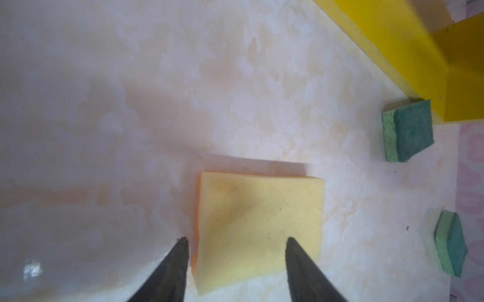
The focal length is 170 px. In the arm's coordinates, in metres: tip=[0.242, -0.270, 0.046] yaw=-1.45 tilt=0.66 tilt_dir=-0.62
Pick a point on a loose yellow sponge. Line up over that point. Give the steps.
Loose yellow sponge: pixel (259, 230)
Spot straight below the gripper: (220, 234)
Gap right in the image ≈ 0.029 m
Gap up in the image ≈ -0.003 m
Image right, in the arm's axes = (cos(yaw), sin(yaw)) = (cos(-1.45), sin(-1.45)) = (0.121, -0.993)
Image up, in the arm's axes = (-sin(yaw), cos(yaw)) = (0.993, 0.121)
Move = gap right · image right + gap up · image up = 0.029 · (0.121, -0.993) + (-0.003) · (0.993, 0.121) = (0.001, -0.029) m
New position = tip + move = (0.242, -0.270) + (0.001, -0.029) = (0.243, -0.299) m
Length of the move = √(0.001² + (-0.029)²) = 0.029 m
Lined up before moving (within 0.02 m)? 0.029 ≥ 0.02, so no
